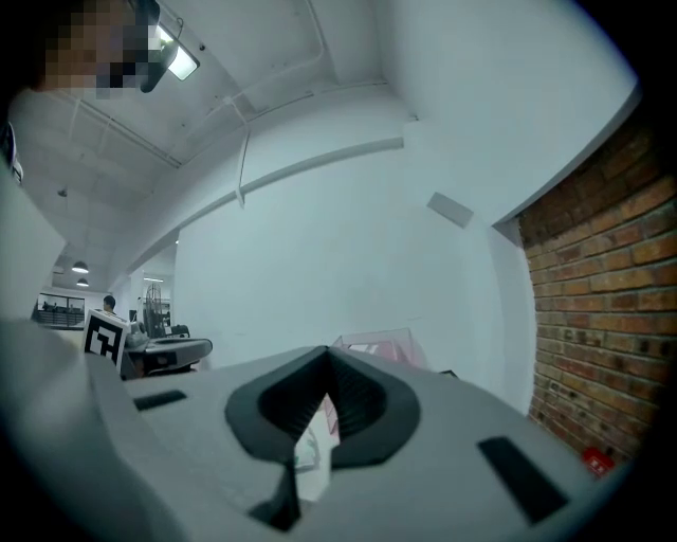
[request] The spot at pixel <386, 273> — depth, in meters? Digits only.
[reply] 0.758
[request] The spot at pixel <340, 235> and the spot at pixel <231, 247>: which one is nearer to the camera?
[reply] spot at pixel <340, 235>
[request] If I'm looking through this camera, how far away is the spot at pixel <219, 172>, in meters? Digits only.
[reply] 1.129
[request] depth from camera for the spot at pixel <209, 197>
Use meters. Digits only.
[reply] 1.092
[request] How far from the camera would you say the spot at pixel <421, 167> is, in meters? Digits only.
[reply] 0.738
